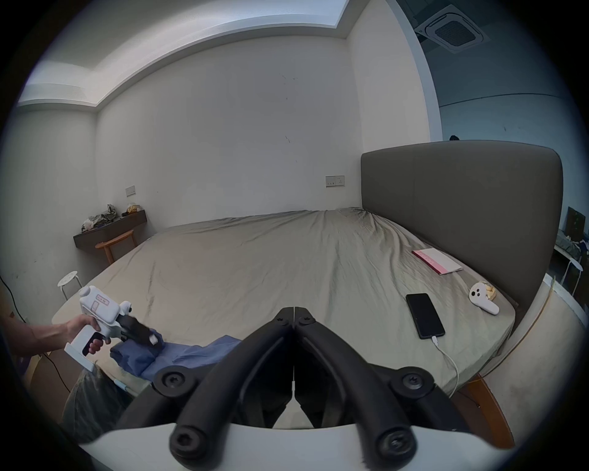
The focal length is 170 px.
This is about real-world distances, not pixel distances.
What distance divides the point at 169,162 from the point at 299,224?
4.600 ft

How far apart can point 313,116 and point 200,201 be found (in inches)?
50.29

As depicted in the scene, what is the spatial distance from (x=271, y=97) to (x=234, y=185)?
865mm

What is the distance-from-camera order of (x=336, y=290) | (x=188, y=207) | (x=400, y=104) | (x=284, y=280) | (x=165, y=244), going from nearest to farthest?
(x=336, y=290)
(x=284, y=280)
(x=400, y=104)
(x=165, y=244)
(x=188, y=207)

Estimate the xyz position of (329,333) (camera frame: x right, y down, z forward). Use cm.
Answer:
(1.7, 4.8, 7.6)

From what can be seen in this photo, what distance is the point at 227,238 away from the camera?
1.039m

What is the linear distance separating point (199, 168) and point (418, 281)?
173.6cm

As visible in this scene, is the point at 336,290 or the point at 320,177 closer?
the point at 336,290

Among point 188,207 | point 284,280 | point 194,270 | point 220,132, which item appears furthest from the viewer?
point 188,207

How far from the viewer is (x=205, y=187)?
142.2 centimetres

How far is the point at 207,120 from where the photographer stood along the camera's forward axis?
1.215 metres

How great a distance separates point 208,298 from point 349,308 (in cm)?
44.1

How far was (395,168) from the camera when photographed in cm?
90.3

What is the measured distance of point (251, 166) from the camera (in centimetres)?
139.5

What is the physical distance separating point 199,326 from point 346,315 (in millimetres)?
398

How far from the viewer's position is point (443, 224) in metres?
0.593

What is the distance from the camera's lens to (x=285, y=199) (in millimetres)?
1509

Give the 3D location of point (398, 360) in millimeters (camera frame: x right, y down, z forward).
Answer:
(218, 261, 260)

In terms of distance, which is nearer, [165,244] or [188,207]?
[165,244]

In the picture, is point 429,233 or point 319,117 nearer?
point 429,233

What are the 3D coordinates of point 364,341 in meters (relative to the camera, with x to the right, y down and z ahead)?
(0.159, 0.240, 0.328)

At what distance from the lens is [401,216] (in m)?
0.935

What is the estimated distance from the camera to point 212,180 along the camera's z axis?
4.617 feet
